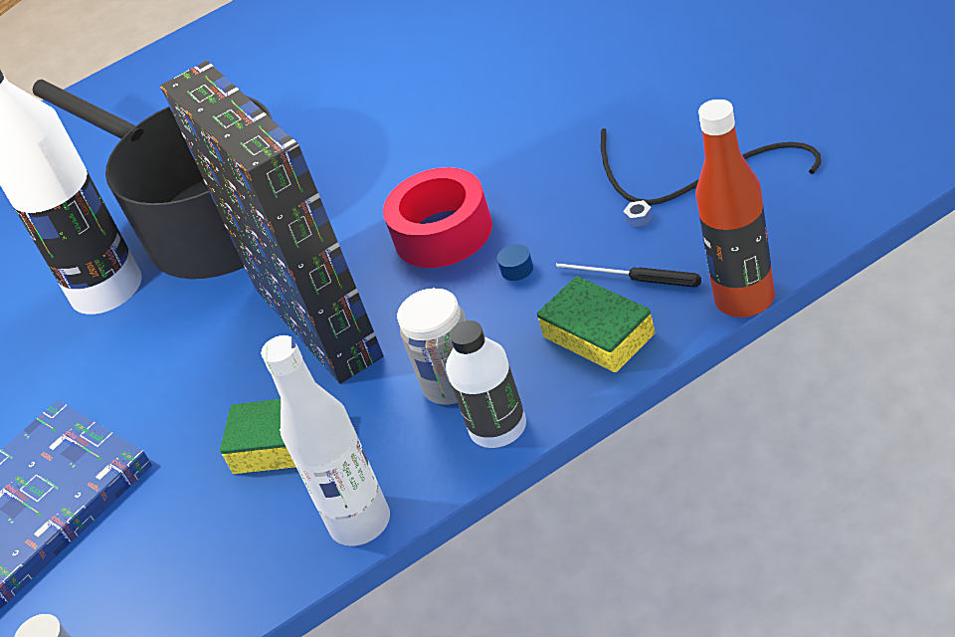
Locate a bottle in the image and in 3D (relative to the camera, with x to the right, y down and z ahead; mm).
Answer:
[732,218], at (234, -92, 1345)

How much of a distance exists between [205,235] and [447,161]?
29.8 centimetres

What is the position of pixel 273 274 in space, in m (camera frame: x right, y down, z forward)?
(-0.207, -0.045, 1.484)

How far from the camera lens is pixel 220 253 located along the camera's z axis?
165.1 cm

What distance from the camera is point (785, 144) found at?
1.594m

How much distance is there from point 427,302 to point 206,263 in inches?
14.68

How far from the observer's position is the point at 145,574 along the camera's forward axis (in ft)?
4.519

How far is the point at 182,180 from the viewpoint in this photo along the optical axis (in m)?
1.795

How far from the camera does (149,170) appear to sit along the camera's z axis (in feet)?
5.760

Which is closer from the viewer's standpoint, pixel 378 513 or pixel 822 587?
pixel 378 513

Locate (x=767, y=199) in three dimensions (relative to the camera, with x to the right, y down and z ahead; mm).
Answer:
(306, -125, 1546)

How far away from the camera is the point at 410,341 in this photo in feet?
4.553

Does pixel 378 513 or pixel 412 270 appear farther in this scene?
pixel 412 270

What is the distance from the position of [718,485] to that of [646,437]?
172 mm

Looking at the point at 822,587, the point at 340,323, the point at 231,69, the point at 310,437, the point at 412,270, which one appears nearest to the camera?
the point at 310,437

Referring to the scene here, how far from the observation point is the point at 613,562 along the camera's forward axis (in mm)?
2410

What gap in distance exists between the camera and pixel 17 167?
1.531 m

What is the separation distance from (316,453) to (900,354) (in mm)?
1596
